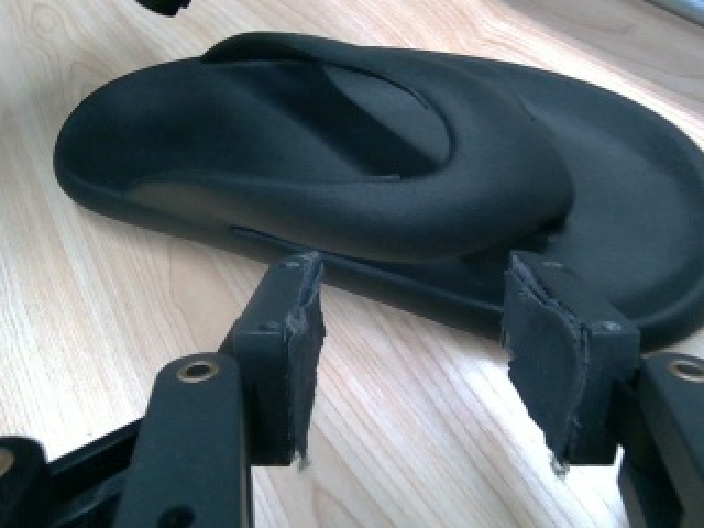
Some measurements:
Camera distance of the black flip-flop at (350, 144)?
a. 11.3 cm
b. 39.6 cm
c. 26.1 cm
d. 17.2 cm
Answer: d
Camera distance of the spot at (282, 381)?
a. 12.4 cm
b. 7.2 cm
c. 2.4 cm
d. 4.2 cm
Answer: b
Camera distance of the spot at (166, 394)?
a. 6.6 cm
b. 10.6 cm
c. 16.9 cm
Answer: a
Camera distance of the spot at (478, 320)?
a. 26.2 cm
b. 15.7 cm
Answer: b
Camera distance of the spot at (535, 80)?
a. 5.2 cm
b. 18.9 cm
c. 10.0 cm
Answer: b
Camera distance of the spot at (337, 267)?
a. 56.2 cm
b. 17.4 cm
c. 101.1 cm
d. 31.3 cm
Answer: b
